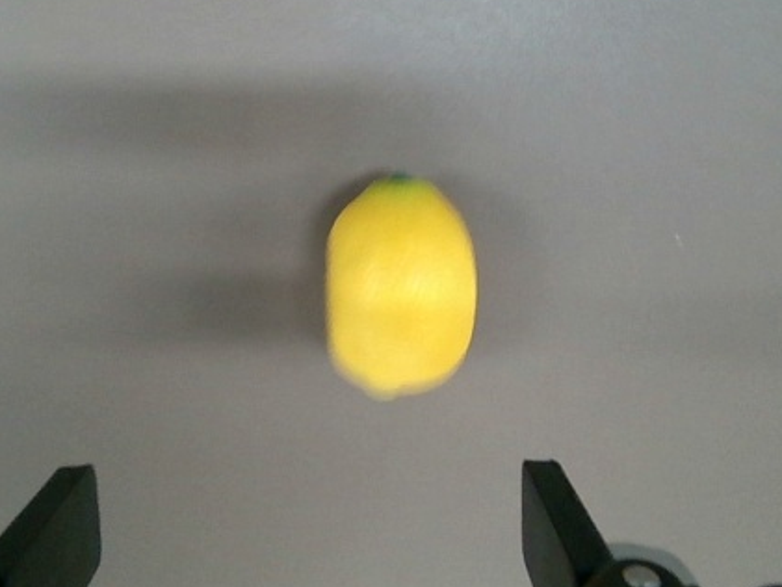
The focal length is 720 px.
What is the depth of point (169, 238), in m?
0.321
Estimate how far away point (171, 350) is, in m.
0.333
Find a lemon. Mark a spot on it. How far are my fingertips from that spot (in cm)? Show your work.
Where the fingertips would meet: pixel (310, 474), depth ≈ 16.4 cm
Lemon: pixel (400, 246), depth ≈ 27.1 cm
Forward = object depth − fingertip depth = 27.1 − 16.4 = 10.7 cm
Right of the fingertips ≈ 2.7 cm
Down from the fingertips ≈ -4.7 cm
Total distance = √(forward² + right² + down²) = √(10.7² + 2.7² + (-4.7)²) = 12.0 cm
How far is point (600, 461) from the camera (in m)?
0.347
